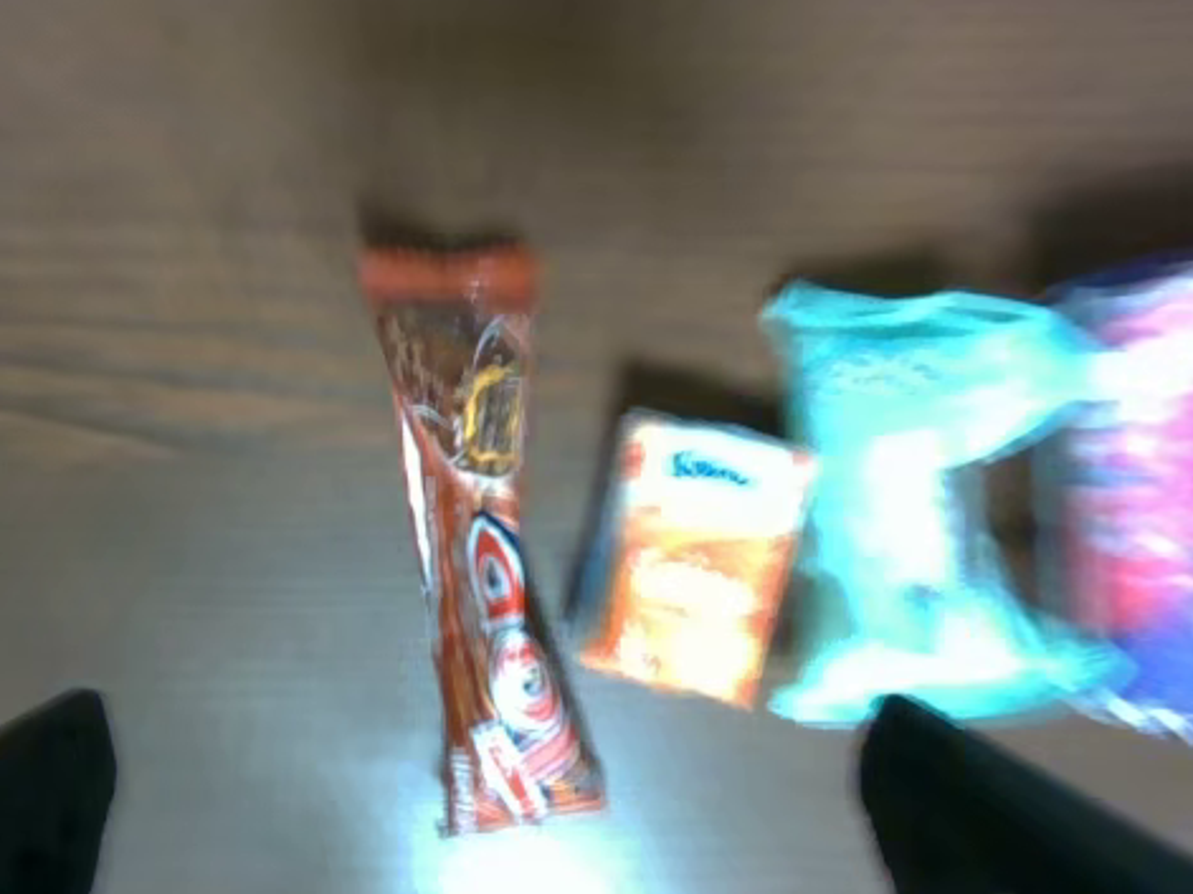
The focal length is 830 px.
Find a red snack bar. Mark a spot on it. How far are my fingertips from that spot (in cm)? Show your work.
Where the fingertips would meet: at (476, 737), depth ≈ 9.5 cm
Red snack bar: at (454, 302), depth ≈ 23.1 cm
Forward = object depth - fingertip depth = 23.1 - 9.5 = 13.6 cm
Right of the fingertips ≈ -0.8 cm
Down from the fingertips ≈ -7.4 cm
Straight-line distance = √(forward² + right² + down²) = √(13.6² + (-0.8)² + (-7.4)²) = 15.5 cm
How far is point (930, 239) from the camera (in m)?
0.252
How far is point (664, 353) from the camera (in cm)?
25.3
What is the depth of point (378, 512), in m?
0.256
